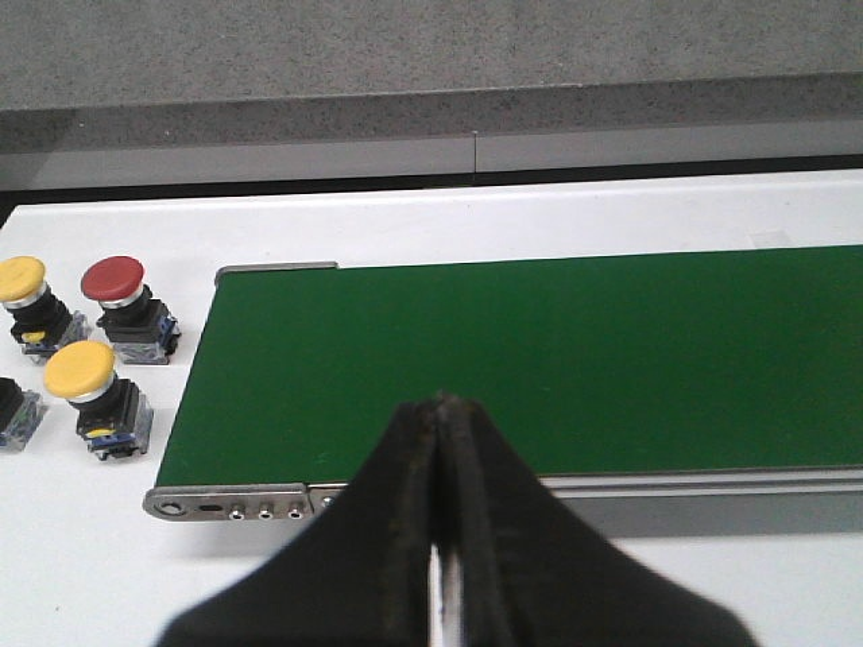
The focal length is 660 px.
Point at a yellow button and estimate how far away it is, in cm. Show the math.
Position in the image: (78, 370)
Edges: (45, 370), (112, 370)
Span in pixels = 112 - 45 = 67 px
Physical span ≈ 3.7 cm
Distance from the camera = focal length * physical span / span in pixels = 660 * 3.7 / 67 = 36.4 cm
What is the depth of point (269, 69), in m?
0.548
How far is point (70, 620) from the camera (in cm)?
34.9
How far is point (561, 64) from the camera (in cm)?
53.2
